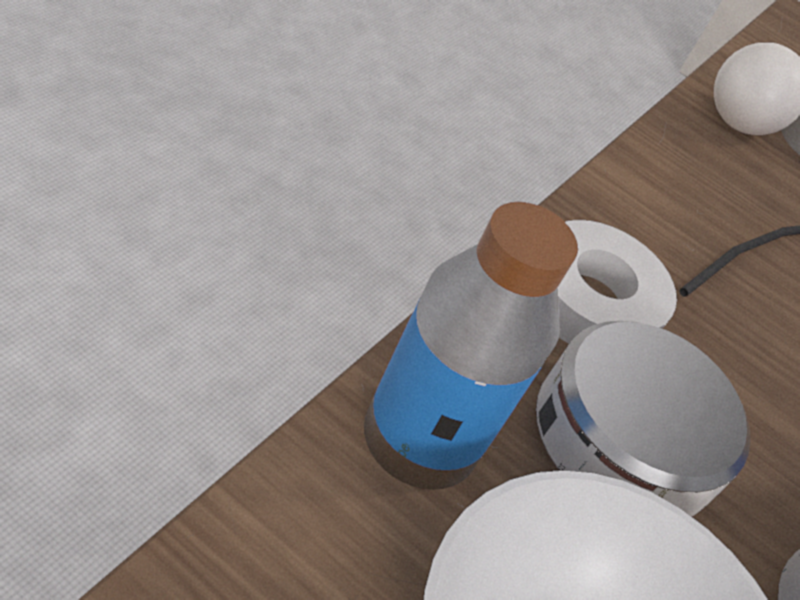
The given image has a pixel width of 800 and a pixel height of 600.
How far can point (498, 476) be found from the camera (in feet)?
1.28

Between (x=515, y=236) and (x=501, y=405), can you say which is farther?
(x=501, y=405)

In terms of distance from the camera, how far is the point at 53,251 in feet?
4.85

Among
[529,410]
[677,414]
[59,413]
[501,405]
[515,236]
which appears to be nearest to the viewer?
[515,236]

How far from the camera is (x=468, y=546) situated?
0.33 m

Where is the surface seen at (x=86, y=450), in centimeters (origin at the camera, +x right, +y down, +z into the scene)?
(-41.4, 19.9, 127.9)

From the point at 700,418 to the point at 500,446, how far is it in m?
0.08

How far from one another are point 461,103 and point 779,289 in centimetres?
158.0

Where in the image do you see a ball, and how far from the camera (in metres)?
(759, 89), 0.585 metres

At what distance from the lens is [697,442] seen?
38.7 centimetres

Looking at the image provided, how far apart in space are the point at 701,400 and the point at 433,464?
12.1cm

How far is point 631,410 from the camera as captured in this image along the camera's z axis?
38.8 centimetres

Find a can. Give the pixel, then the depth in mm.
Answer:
(644, 413), 389 mm

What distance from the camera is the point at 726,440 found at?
15.44 inches

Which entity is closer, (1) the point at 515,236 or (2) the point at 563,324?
(1) the point at 515,236

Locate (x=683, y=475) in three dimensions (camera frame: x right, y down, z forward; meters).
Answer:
(0.109, 0.068, 0.373)

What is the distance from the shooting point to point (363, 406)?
39.4 cm

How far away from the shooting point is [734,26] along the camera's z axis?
2277 millimetres

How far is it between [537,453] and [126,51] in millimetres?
1638
